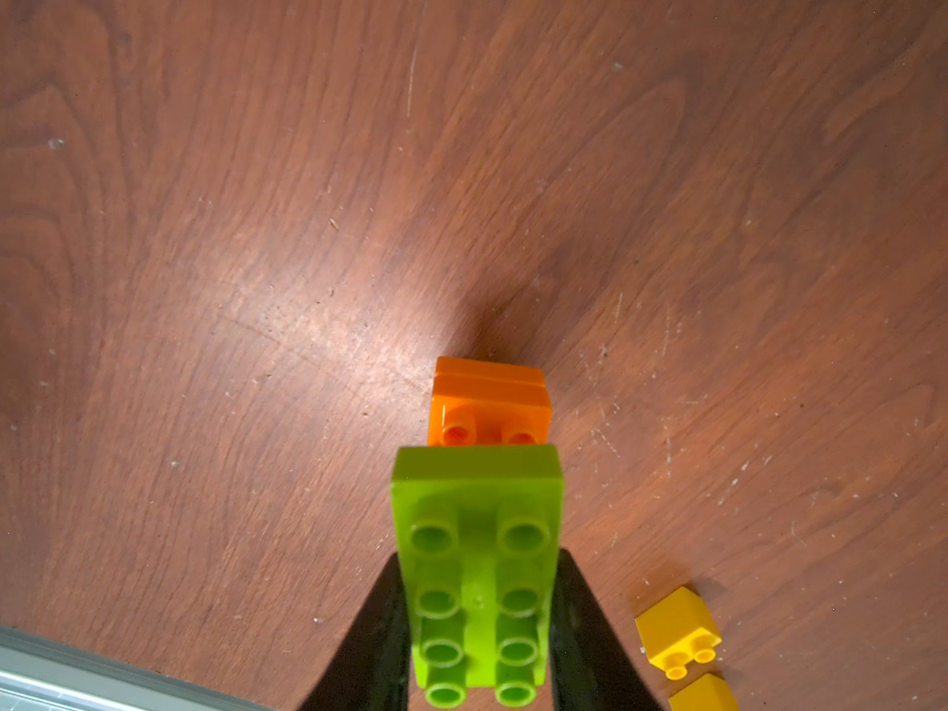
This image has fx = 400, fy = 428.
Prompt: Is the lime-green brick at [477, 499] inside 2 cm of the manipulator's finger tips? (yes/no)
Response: No

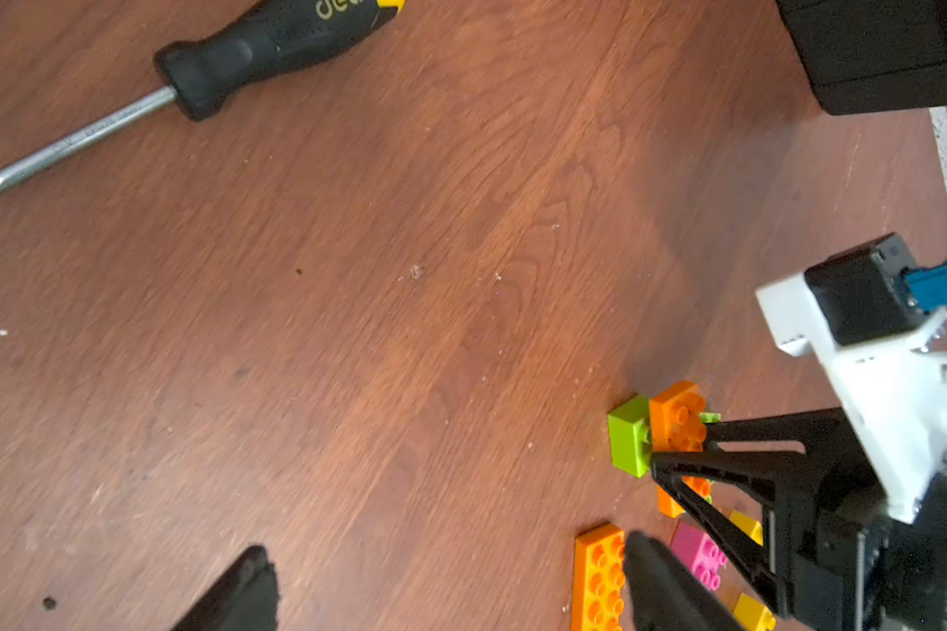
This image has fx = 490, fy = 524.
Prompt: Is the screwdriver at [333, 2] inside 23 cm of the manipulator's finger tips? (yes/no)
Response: Yes

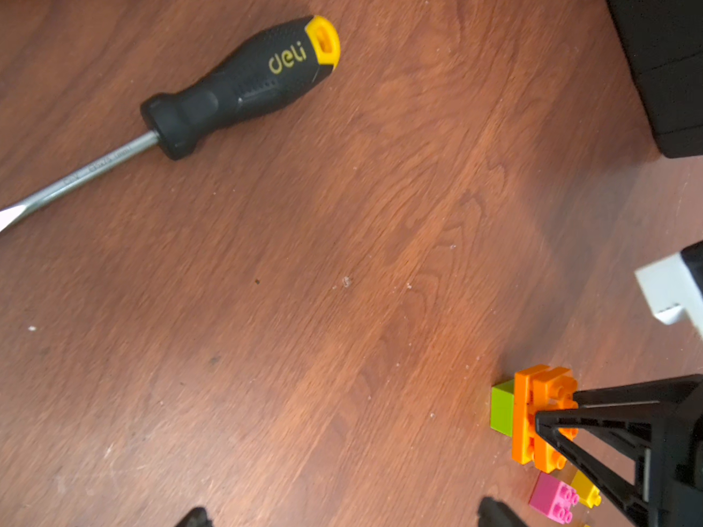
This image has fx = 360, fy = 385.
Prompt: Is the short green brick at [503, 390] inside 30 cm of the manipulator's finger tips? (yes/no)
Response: Yes

